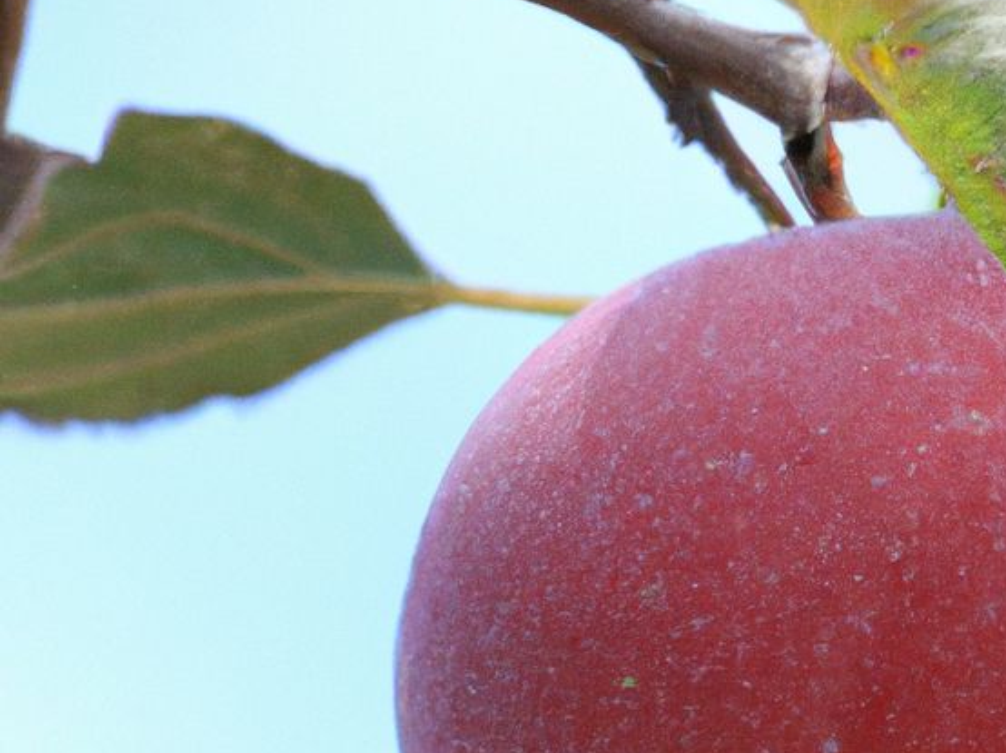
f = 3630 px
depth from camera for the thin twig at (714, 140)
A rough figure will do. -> 0.26 meters.
